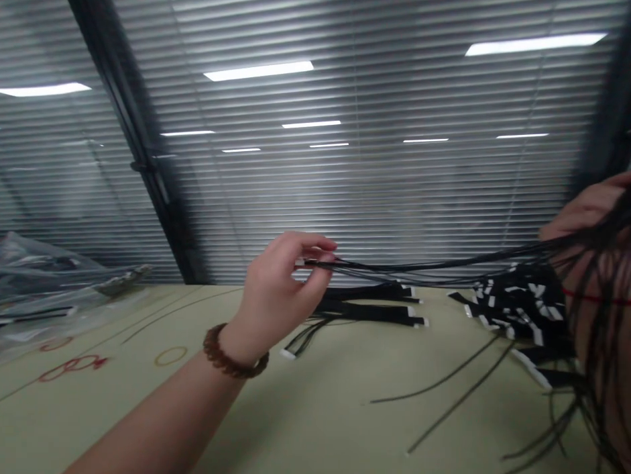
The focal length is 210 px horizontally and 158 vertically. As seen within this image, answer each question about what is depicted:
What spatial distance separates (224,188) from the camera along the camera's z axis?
2.108 ft

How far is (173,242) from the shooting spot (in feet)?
2.25

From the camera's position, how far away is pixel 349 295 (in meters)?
0.51

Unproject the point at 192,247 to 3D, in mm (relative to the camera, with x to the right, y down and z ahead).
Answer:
(-357, 44, 696)

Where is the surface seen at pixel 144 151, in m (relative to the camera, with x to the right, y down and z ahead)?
(-0.406, -0.274, 0.595)

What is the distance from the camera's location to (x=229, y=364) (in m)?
0.17

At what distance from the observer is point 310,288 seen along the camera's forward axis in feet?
0.59

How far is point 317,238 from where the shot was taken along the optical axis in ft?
0.59

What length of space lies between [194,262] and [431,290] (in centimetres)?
68.8

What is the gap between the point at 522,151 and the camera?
0.42 m

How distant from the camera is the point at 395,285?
53.1 cm

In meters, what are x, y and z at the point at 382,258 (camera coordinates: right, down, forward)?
(0.224, 0.097, 0.673)

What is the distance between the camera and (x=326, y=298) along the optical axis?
0.51 meters
